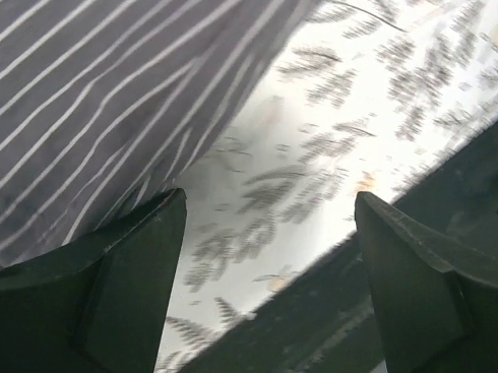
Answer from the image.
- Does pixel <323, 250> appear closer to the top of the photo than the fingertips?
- no
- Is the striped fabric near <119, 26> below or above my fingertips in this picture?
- above
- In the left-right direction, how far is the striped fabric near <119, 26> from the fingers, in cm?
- 4.5 cm left
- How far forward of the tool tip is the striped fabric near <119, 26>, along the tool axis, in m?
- 0.023 m
